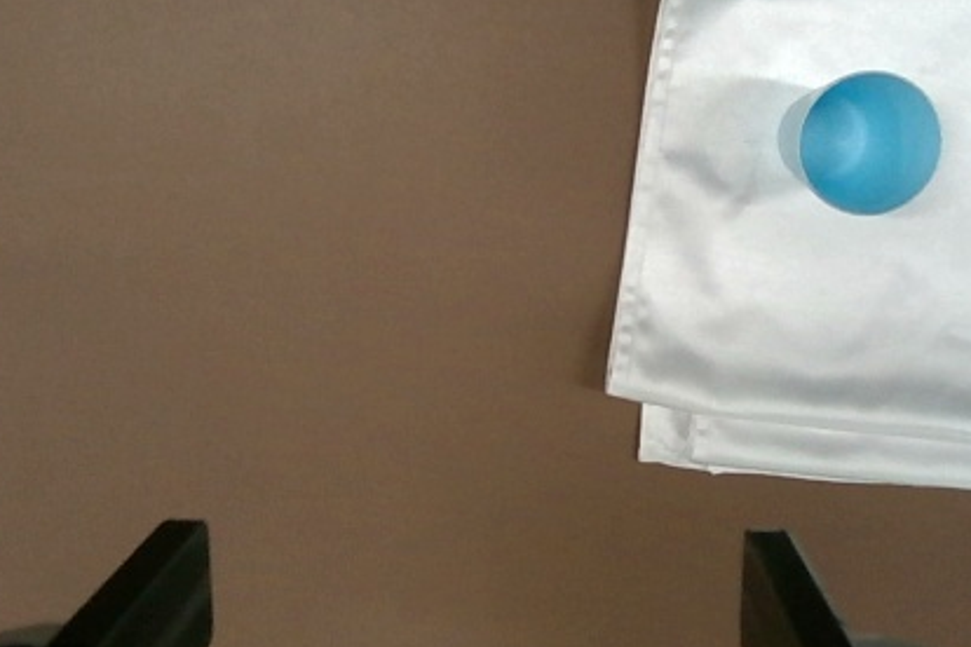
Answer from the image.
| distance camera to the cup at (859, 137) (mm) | 469 |
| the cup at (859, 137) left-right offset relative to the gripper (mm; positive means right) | 177 |
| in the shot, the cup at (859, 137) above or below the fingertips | above |
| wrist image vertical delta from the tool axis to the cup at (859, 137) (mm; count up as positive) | 82 |
